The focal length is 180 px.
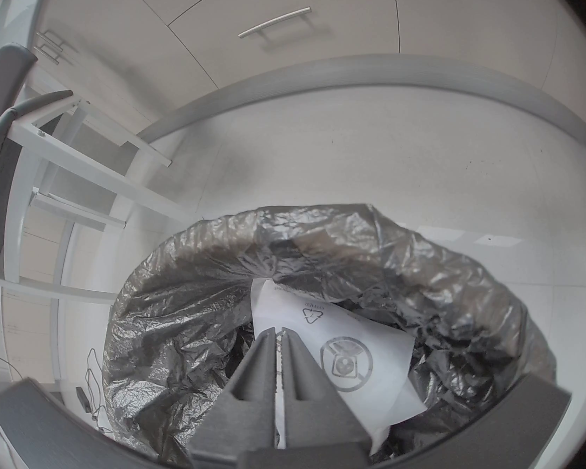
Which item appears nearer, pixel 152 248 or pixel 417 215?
pixel 417 215

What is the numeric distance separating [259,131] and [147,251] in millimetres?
501

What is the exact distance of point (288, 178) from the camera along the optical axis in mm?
365

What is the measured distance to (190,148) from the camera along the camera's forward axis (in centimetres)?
54.4

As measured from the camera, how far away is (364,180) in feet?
1.026

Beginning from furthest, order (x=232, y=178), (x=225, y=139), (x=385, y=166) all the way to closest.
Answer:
(x=225, y=139) → (x=232, y=178) → (x=385, y=166)

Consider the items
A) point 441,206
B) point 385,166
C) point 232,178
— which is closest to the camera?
point 441,206

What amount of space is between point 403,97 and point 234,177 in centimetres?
46.0

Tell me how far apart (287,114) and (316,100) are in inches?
3.35

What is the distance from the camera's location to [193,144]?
547 millimetres

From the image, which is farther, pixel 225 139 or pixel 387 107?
pixel 225 139

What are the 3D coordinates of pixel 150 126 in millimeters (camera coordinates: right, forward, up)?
(-609, 574, 473)

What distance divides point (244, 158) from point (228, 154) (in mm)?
63

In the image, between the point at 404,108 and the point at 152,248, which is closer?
the point at 404,108

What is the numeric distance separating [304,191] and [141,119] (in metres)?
0.743

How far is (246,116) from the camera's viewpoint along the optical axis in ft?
1.609

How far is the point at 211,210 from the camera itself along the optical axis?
0.411 m

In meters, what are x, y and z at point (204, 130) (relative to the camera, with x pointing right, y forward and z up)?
(-0.311, 0.552, 0.377)

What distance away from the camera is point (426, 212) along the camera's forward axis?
263 millimetres

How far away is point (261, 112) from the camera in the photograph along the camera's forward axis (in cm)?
46.9

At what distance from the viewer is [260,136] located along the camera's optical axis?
0.437m

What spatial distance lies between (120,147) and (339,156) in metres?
1.137

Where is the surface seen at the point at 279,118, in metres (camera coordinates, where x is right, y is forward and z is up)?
(-0.032, 0.436, 0.309)
